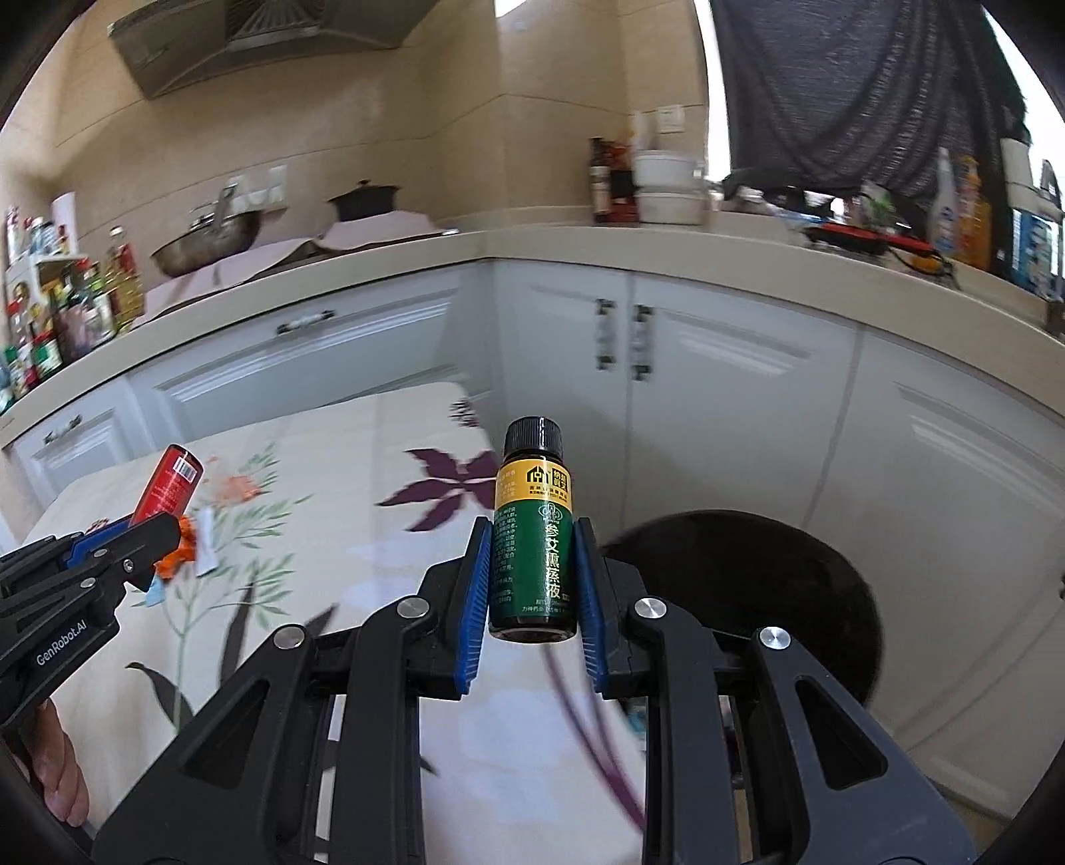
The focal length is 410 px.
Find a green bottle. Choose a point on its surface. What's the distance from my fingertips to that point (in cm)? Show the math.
Where the fingertips would meet: pixel (538, 543), depth ~ 12.9 cm
Green bottle: pixel (530, 602), depth ~ 9.3 cm
Ahead = object depth - fingertip depth = 9.3 - 12.9 = -3.6 cm
Right of the fingertips ~ -0.2 cm
Down from the fingertips ~ 0.5 cm
Distance = sqrt(ahead**2 + right**2 + down**2) = sqrt((-3.6)**2 + (-0.2)**2 + 0.5**2) = 3.6 cm
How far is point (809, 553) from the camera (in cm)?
31.9
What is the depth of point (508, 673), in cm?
18.5
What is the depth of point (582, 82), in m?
0.837
